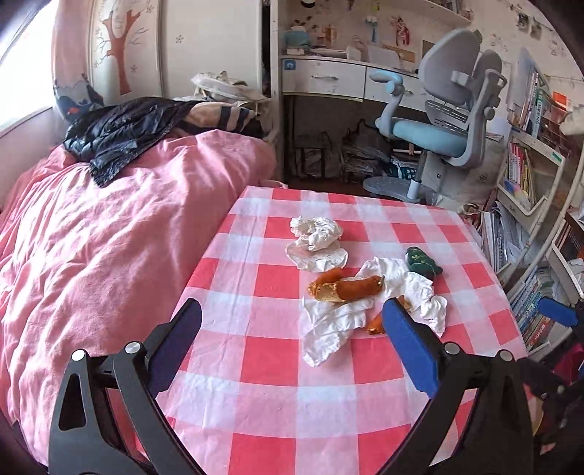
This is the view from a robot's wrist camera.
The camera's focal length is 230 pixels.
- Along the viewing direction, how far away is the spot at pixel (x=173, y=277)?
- Its depth is about 26.5 cm.
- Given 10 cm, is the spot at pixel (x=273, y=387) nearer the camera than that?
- no
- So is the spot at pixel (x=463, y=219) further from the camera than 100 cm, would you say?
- no
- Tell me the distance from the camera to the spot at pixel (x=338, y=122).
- Approximately 143.4 cm.
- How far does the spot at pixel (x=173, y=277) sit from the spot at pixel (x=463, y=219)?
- Straight line: 57.3 cm.
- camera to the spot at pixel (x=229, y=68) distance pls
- That's 82.9 cm.
